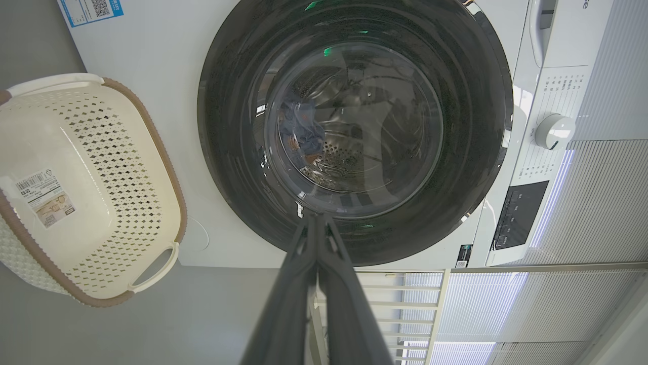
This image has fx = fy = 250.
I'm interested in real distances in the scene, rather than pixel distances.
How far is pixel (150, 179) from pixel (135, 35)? Around 23.4 centimeters, point to point.
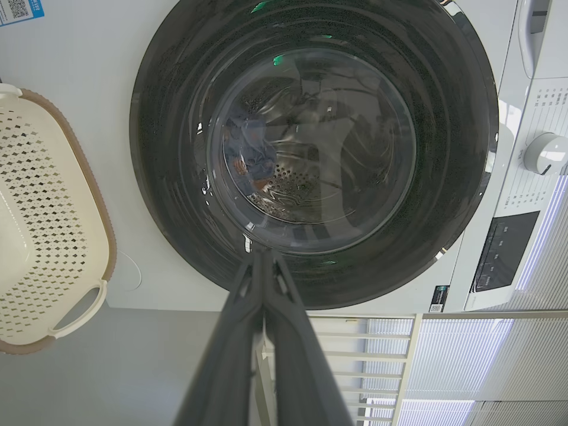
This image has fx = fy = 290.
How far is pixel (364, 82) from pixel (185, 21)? Around 22.4 centimeters, point to point.
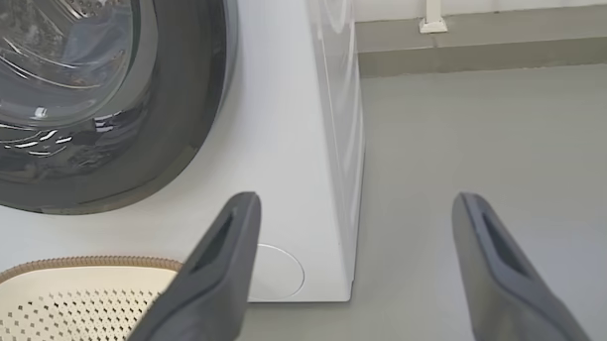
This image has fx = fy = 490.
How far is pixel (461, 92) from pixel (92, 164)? Around 82.2 centimeters, point to point.
